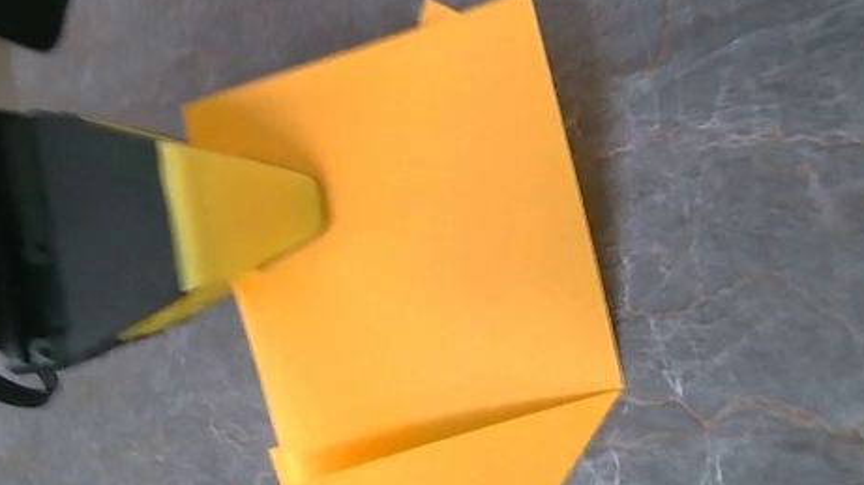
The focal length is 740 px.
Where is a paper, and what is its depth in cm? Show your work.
Location: (433, 347)
Edge pixels: (268, 404), (611, 335)
Size in pixels = sqrt((611 - 268)^2 + (404 - 335)^2) = 350 px
Physical size: about 9.1 cm
Depth = focal length * physical size / size in pixels = 740 * 9.1 / 350 = 19.2 cm
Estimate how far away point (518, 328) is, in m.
0.178
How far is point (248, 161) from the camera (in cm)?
17.6
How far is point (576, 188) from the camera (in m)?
0.175
